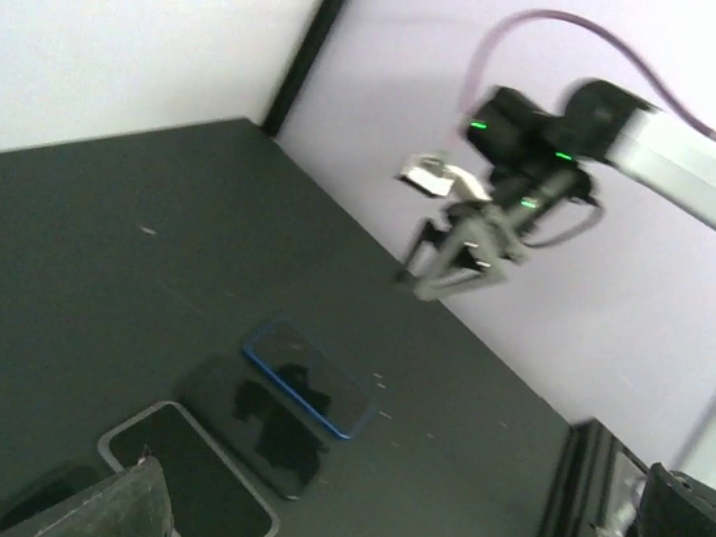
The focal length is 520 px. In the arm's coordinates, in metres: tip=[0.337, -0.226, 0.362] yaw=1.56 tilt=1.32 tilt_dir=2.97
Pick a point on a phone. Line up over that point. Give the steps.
Phone: at (224, 523)
Going straight down, the gripper lands: below the picture
Offset right in the picture ≈ 0.040 m
Offset up in the picture ≈ 0.143 m
Picture right, in the arm's axes = (cos(yaw), sin(yaw)) = (cos(1.56), sin(1.56)) = (0.011, 1.000)
Picture up, in the arm's axes = (-sin(yaw), cos(yaw)) = (-1.000, 0.011)
Move = offset right × picture right + offset up × picture up = 0.040 × (0.011, 1.000) + 0.143 × (-1.000, 0.011) = (-0.143, 0.042) m
New position = tip + move = (0.337, -0.226) + (-0.143, 0.042) = (0.194, -0.184) m
Distance to move = √((-0.143)² + 0.042²) = 0.149 m
Lined up already (within 0.02 m)? 0.149 ≥ 0.02, so no
